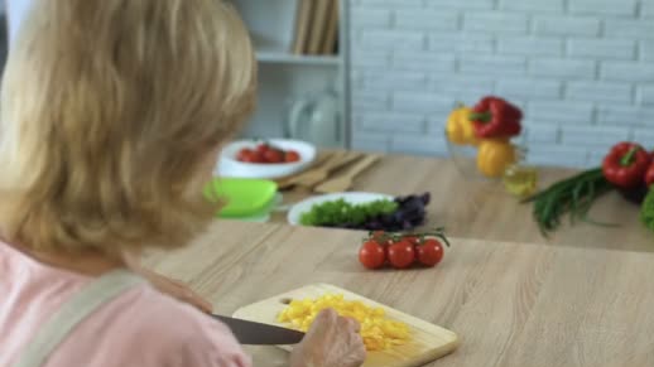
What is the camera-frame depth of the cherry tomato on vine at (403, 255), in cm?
195.9
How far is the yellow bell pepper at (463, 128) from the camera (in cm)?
289.6
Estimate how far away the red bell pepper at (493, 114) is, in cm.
284.6
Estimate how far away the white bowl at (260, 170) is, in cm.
287.0
